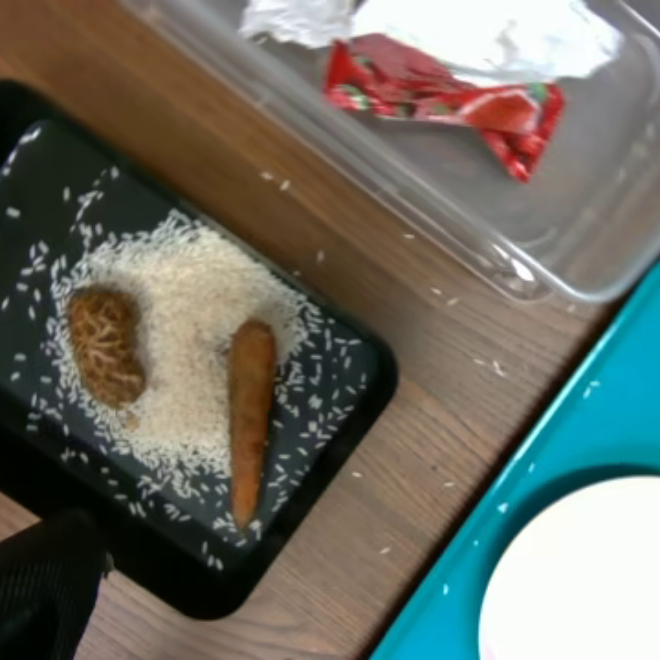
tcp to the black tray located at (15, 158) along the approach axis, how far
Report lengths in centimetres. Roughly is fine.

27 centimetres.

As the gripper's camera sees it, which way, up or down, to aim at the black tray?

Up.

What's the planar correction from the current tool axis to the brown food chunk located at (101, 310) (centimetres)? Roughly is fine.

Left: 15 centimetres, then down: 6 centimetres.

